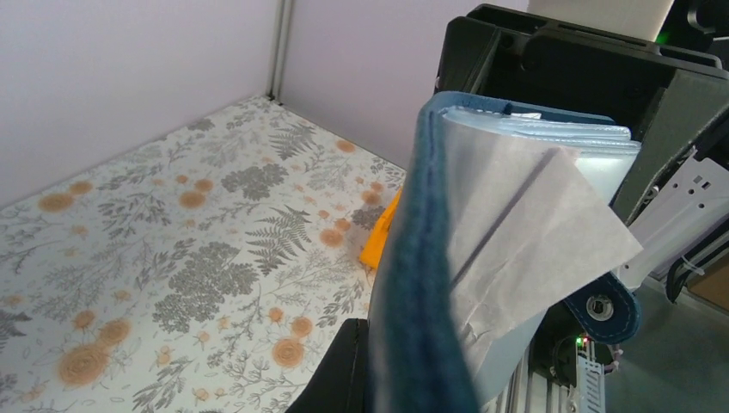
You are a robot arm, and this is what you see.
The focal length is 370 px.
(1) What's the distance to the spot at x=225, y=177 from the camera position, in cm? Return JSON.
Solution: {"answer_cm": 67.3}
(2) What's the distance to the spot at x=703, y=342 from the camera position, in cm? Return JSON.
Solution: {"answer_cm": 69.7}
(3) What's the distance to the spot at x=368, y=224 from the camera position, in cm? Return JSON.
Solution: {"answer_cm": 68.6}
